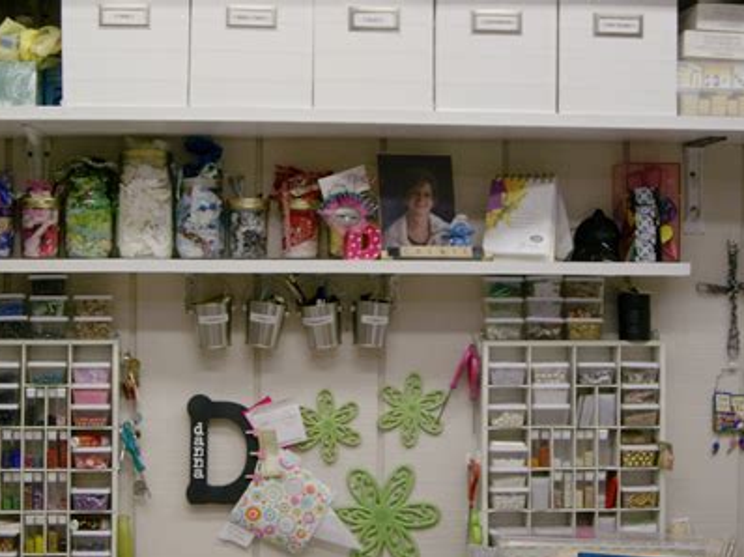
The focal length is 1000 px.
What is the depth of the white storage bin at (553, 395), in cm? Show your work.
Endpoints: (532, 395), (569, 395)
True size ≈ 8.4 cm
Size in pixels = 569 - 532 = 37 px
Distance = focal length × true size / size in pixels = 1000 × 8.4 / 37 = 227.0 cm
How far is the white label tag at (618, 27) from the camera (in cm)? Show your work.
Endpoints: (593, 25), (643, 26)
True size ≈ 10.1 cm
Size in pixels = √((643 - 593)² + (26 - 25)²) = 50 px
Distance = focal length × true size / size in pixels = 1000 × 10.1 / 50 = 202.0 cm
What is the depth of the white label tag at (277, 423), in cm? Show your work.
Endpoints: (247, 420), (303, 420)
True size ≈ 12.6 cm
Size in pixels = 303 - 247 = 56 px
Distance = focal length × true size / size in pixels = 1000 × 12.6 / 56 = 225.0 cm
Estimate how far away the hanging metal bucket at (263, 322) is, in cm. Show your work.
Endpoints: (266, 299), (266, 350)
True size ≈ 11.1 cm
Size in pixels = 350 - 299 = 51 px
Distance = focal length × true size / size in pixels = 1000 × 11.1 / 51 = 217.6 cm
